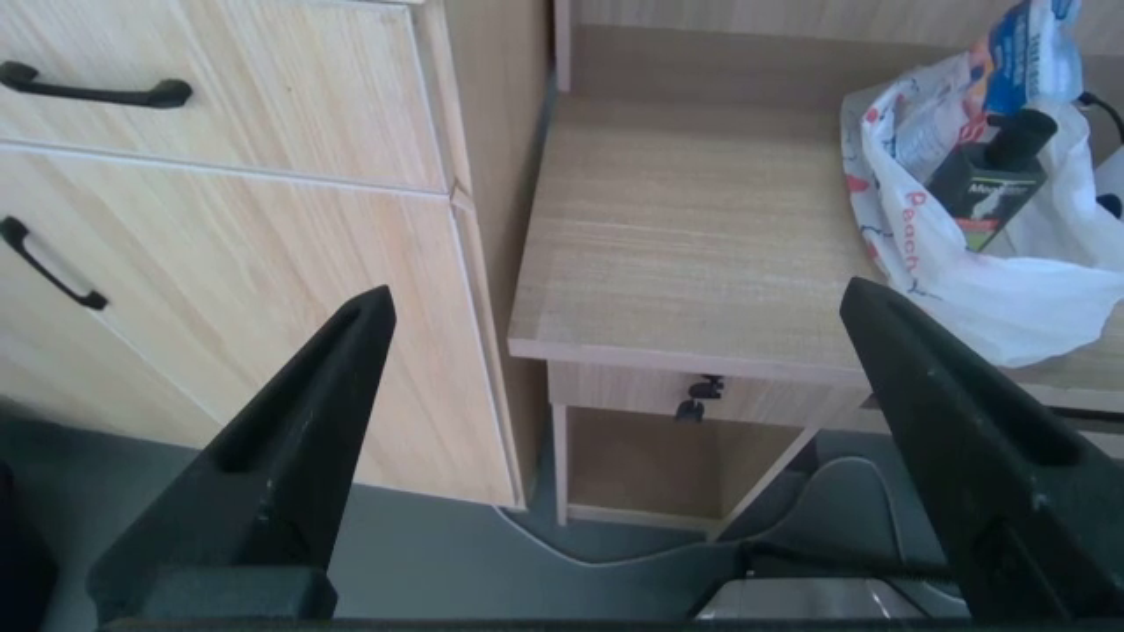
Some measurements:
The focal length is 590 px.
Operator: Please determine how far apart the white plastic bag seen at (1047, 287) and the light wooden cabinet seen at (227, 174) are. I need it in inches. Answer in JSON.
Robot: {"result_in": 22.6}
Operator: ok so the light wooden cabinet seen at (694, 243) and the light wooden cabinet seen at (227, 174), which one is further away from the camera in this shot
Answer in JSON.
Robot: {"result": "light wooden cabinet seen at (694, 243)"}
